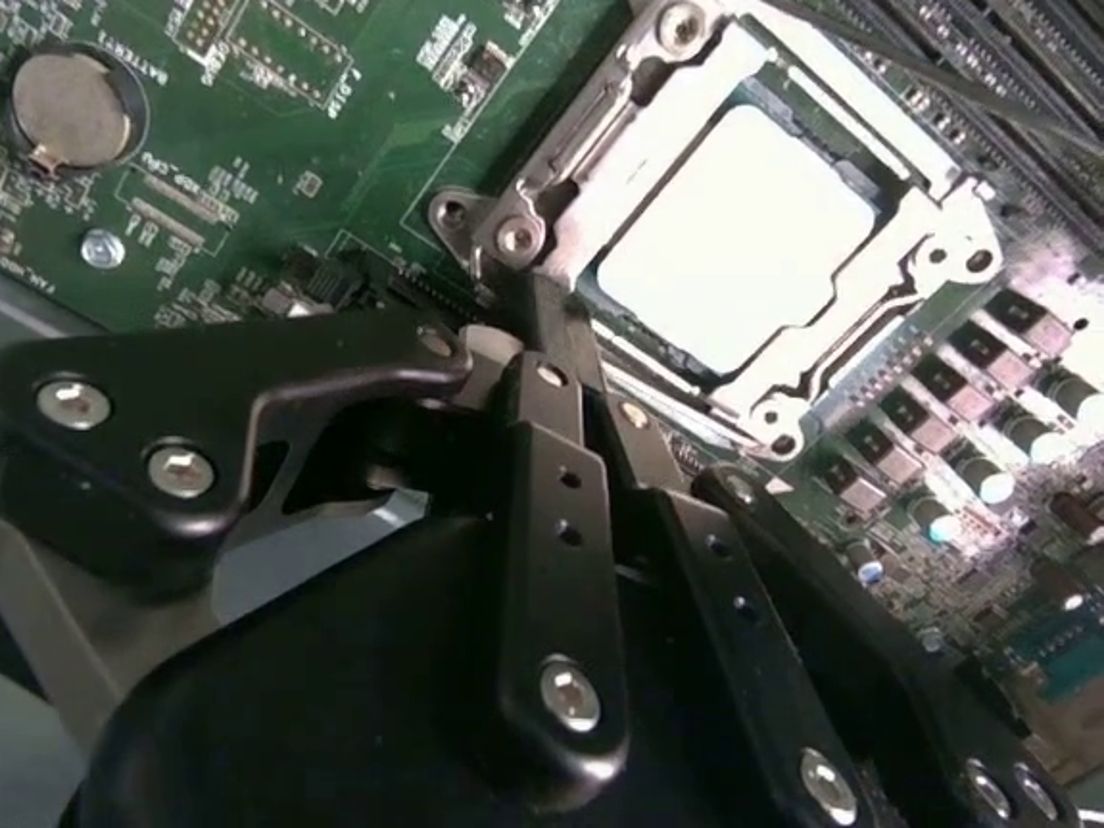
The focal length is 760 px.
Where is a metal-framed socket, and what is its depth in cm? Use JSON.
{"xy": [740, 237], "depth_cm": 14.8}
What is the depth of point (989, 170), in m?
0.15
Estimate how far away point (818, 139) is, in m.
0.14
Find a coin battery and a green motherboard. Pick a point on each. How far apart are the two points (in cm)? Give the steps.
Coin battery: at (70, 108), depth ~ 13.5 cm
Green motherboard: at (262, 22), depth ~ 13.5 cm
Offset across the image ~ 3.8 cm
Depth offset = 13.5 - 13.5 = 0.0 cm
Total distance = sqrt(offset across the image**2 + depth offset**2) = sqrt(3.8**2 + 0.0**2) = 3.8 cm
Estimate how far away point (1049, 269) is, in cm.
16.2
